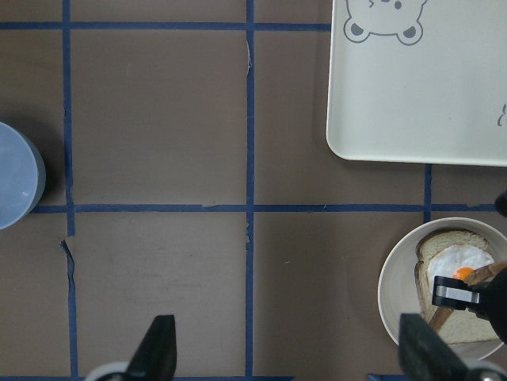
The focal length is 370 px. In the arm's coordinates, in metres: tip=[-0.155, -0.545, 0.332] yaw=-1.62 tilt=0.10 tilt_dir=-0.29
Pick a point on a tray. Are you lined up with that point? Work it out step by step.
Tray: at (417, 67)
Going straight down, the gripper lands at: (261, 231)
Error right in the picture ~ 0.211 m
Error up in the picture ~ 0.214 m
Picture right, in the arm's axes = (cos(yaw), sin(yaw)) = (cos(-1.62), sin(-1.62)) = (-0.049, -0.999)
Picture up, in the arm's axes = (-sin(yaw), cos(yaw)) = (0.999, -0.049)
Move = error right * picture right + error up * picture up = 0.211 * (-0.049, -0.999) + 0.214 * (0.999, -0.049) = (0.203, -0.221) m
New position = tip + move = (-0.155, -0.545) + (0.203, -0.221) = (0.048, -0.766) m
Length of the move = sqrt(0.203**2 + (-0.221)**2) = 0.300 m
Lined up (within 0.02 m)? 0.300 >= 0.02, so no
